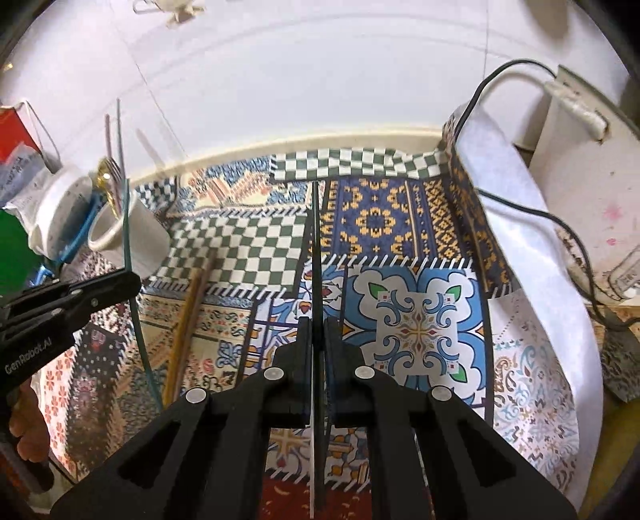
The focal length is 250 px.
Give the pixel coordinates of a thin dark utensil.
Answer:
(315, 248)

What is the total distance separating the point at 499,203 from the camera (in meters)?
0.209

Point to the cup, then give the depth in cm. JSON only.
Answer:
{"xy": [135, 236], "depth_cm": 23.3}

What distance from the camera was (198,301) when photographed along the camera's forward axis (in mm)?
244

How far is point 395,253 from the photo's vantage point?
9.11 inches

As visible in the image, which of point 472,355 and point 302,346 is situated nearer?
point 302,346

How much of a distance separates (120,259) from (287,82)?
0.966ft

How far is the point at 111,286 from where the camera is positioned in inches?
4.44

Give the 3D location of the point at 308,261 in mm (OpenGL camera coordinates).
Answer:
(-5, 3, -246)

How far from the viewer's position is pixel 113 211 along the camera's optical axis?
0.245m

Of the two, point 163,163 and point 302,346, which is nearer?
point 302,346

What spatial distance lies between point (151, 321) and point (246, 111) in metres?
0.292

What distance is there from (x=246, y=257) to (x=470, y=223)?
0.823 feet

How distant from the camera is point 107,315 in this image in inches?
10.29

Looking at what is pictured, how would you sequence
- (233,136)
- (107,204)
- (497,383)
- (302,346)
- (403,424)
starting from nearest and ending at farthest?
(403,424) → (302,346) → (497,383) → (107,204) → (233,136)

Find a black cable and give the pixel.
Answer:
(534, 211)

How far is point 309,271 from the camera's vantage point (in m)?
0.239

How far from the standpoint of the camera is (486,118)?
0.176 m

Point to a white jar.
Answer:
(60, 208)

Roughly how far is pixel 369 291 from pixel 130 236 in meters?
0.267

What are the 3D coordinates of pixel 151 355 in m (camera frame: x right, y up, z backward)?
(-0.183, -0.103, -0.220)
